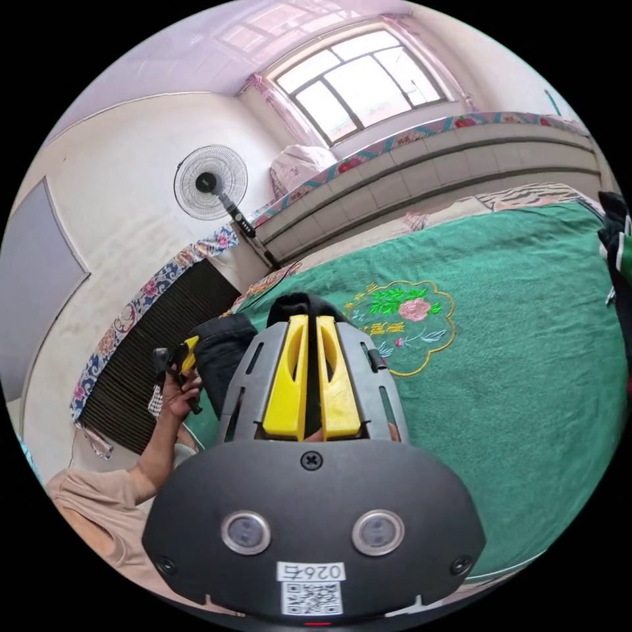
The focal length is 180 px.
In this photo, of the spot at (272, 207) and the spot at (428, 442), the more distant one is the spot at (272, 207).
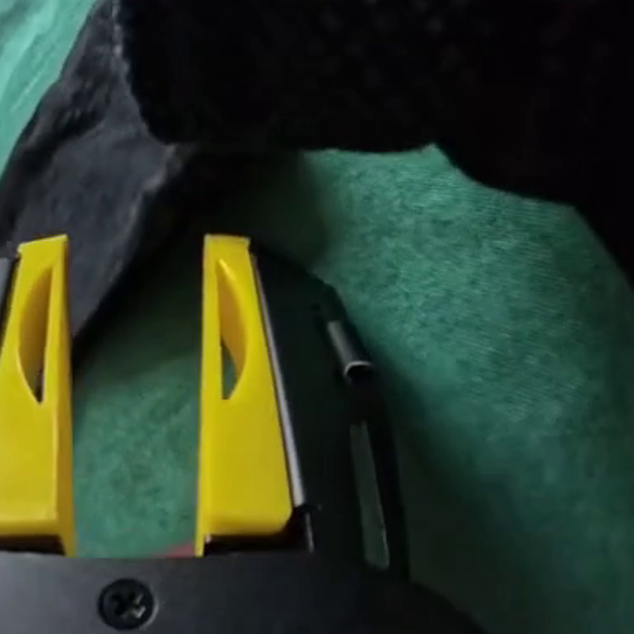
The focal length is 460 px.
In this photo, of the spot at (438, 418) and the spot at (159, 507), the more distant one is the spot at (159, 507).
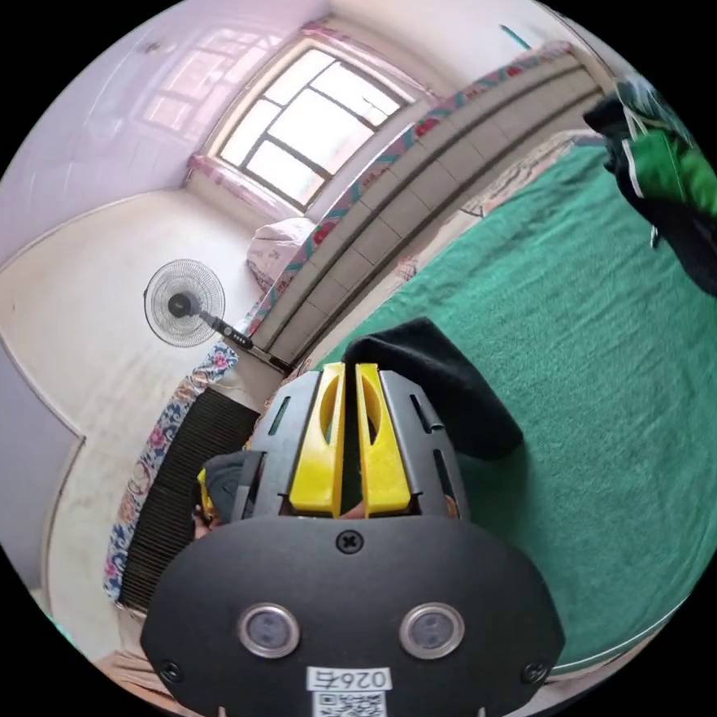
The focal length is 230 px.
In this photo, of the spot at (536, 475) and the spot at (379, 184), the more distant one is the spot at (379, 184).
